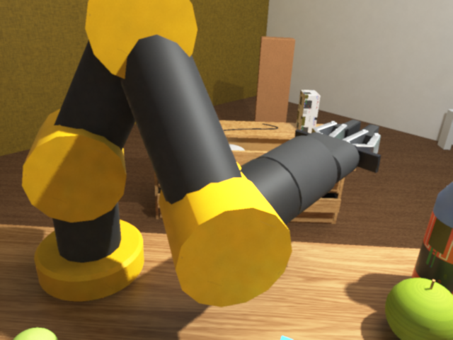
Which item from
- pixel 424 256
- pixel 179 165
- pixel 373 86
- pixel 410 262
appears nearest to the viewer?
pixel 179 165

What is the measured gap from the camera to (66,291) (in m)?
0.397

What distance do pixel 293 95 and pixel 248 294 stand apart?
358.9 cm

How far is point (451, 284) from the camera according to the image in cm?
39.5

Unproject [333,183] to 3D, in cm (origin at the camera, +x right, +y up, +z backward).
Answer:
(10.9, -1.4, -38.6)

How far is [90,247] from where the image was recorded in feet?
1.332

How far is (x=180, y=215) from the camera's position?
28.9 centimetres

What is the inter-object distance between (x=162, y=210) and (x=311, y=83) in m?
3.435

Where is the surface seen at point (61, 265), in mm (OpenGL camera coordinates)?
(-177, -102, -406)

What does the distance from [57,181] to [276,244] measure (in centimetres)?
20.8

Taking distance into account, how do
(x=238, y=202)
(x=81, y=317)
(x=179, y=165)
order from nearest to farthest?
1. (x=238, y=202)
2. (x=179, y=165)
3. (x=81, y=317)

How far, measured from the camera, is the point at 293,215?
0.348m

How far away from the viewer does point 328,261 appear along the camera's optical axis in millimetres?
486

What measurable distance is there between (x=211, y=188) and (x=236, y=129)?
137.2 cm

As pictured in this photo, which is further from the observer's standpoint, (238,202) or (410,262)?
(410,262)

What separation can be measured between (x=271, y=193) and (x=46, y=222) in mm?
1638

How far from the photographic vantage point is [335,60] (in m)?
3.324

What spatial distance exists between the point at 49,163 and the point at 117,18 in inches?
5.54

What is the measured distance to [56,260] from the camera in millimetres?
413

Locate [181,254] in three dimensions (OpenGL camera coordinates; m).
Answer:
(-0.032, -0.060, -0.268)

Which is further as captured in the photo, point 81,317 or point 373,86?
point 373,86

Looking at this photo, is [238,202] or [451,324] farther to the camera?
[451,324]

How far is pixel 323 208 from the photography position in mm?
1693
